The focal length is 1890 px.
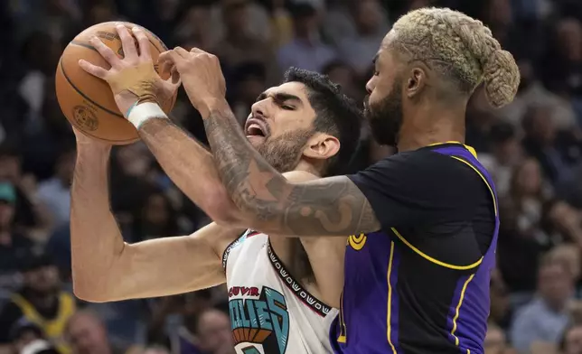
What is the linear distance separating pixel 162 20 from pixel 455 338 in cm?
1418

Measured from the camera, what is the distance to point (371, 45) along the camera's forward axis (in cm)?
2099

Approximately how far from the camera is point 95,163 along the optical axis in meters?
7.77

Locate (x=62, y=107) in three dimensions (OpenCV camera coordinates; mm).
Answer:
(-835, -256, 6931)

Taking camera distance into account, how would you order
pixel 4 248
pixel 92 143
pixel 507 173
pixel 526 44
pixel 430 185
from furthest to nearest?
pixel 526 44, pixel 507 173, pixel 4 248, pixel 92 143, pixel 430 185

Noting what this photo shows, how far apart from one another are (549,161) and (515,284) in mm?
2894

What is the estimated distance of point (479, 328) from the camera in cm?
631

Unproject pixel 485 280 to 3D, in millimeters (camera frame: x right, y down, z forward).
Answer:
(653, 347, 6344)

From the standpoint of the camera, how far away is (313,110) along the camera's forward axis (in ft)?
24.8

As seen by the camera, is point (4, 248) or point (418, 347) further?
point (4, 248)

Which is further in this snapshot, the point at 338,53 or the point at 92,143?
the point at 338,53

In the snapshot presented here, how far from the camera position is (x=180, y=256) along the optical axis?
808 centimetres

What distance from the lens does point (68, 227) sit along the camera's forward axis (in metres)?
15.7

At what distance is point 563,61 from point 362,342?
15.8 meters

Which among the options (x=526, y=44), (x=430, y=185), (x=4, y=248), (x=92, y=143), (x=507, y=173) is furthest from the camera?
(x=526, y=44)

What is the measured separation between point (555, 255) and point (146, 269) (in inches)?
348

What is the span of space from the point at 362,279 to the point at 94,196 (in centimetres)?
182

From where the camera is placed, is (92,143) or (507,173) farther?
(507,173)

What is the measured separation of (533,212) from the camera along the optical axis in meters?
18.4

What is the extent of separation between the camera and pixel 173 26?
19.9 meters

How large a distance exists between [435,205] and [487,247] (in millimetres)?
370

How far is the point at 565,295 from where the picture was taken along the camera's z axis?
16064 mm

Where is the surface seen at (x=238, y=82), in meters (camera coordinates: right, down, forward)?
(-0.52, -0.94, 18.77)
